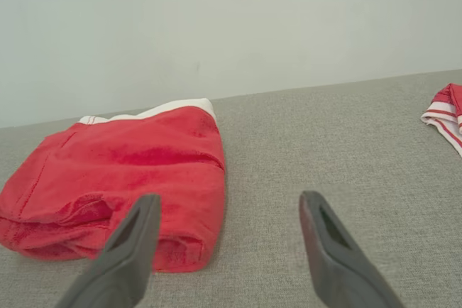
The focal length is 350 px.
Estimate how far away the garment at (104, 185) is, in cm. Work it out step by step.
True size ≈ 16.7 cm
Edges: (4, 185), (223, 185)
Size in pixels = 223 - 4 = 219 px
Depth = focal length × true size / size in pixels = 350 × 16.7 / 219 = 26.7 cm
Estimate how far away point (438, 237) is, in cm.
21.9
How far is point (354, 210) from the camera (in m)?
0.24
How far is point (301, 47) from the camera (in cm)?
58.4
